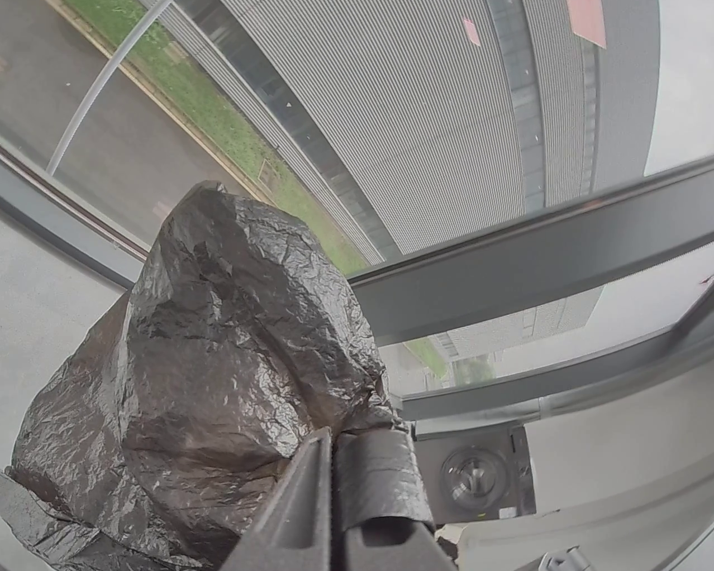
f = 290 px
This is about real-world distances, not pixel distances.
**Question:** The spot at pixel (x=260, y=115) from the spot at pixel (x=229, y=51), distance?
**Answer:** Approximately 9.8 cm.

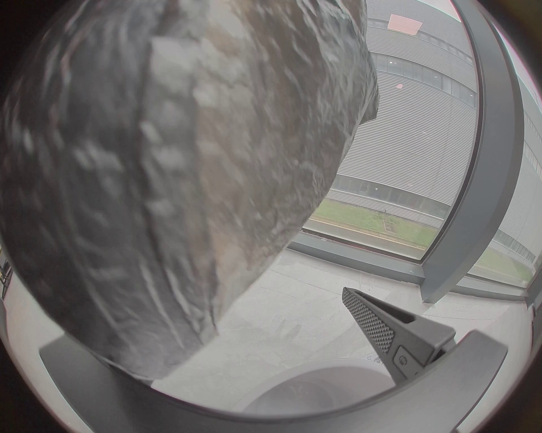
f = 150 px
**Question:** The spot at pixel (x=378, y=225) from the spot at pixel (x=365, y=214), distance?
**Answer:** Approximately 6.6 cm.

